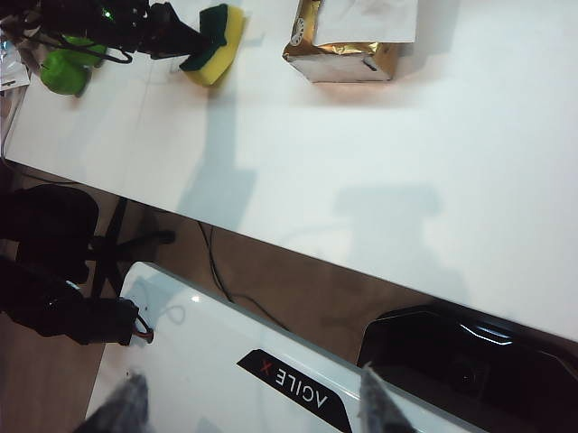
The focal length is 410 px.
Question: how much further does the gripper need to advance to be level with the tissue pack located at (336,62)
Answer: 327 mm

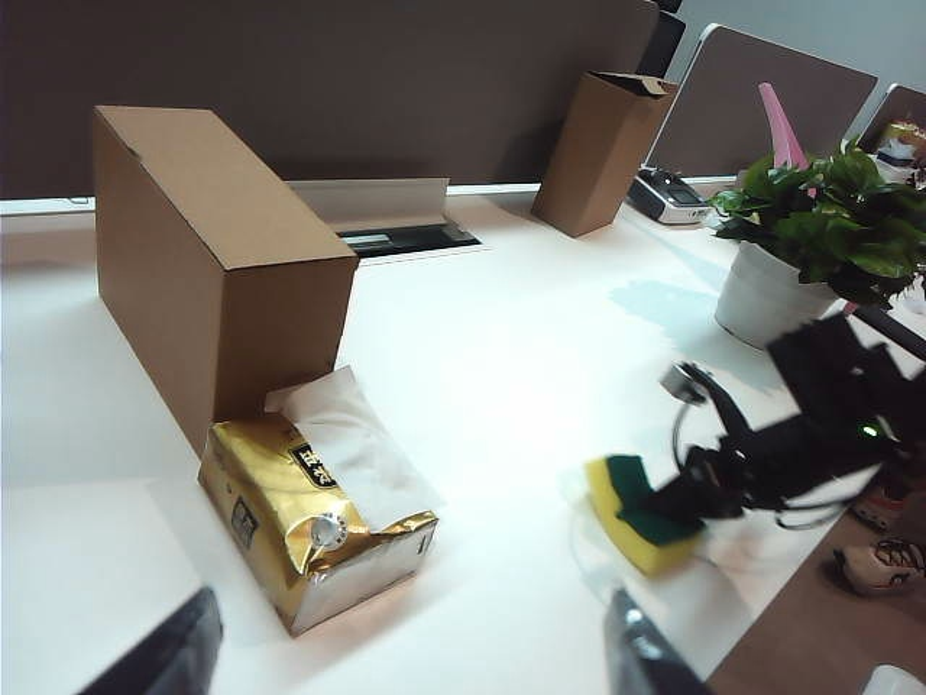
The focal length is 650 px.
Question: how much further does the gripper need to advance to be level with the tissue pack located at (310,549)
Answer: 212 mm

